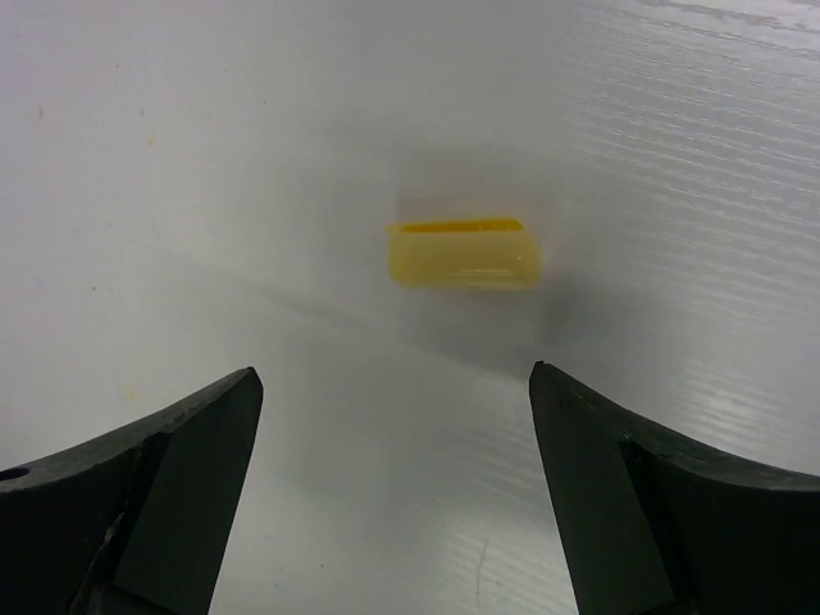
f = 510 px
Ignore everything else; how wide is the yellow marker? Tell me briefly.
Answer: I'd estimate 2.0 centimetres.
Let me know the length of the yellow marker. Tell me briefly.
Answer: Best guess, 4.6 centimetres.
